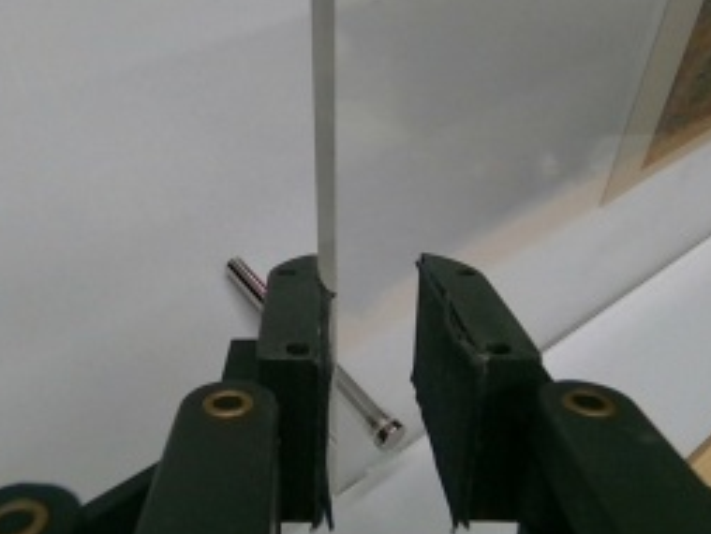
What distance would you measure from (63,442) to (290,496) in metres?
0.082

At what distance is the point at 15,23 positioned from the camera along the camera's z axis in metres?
0.226

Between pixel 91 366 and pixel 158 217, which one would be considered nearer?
pixel 91 366

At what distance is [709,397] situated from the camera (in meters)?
0.177

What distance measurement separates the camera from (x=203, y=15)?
0.248 metres

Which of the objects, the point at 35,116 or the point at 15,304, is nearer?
the point at 15,304

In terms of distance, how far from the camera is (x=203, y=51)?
0.764 feet

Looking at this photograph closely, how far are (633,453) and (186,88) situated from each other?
0.198 meters

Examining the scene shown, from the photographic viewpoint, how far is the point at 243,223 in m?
0.184

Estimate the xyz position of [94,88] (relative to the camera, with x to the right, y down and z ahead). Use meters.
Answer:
(-0.094, -0.064, 0.211)

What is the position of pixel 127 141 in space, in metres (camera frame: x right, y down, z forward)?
(-0.076, -0.042, 0.197)

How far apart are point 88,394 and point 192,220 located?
6.1cm

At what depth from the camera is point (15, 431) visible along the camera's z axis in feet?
0.443

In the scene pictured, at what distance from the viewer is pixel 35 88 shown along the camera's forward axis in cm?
20.6

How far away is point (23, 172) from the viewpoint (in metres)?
0.182

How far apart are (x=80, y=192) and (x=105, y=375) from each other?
64 millimetres

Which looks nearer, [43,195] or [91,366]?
[91,366]
